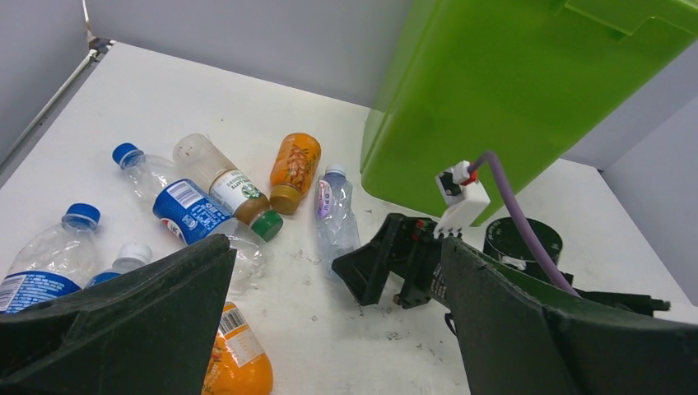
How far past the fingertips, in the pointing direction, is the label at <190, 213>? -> 6.1 in
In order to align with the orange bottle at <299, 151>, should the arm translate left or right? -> left
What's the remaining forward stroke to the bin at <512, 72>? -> 11.0 in
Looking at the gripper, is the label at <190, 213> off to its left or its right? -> left
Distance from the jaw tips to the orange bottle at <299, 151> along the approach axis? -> 11.3 in
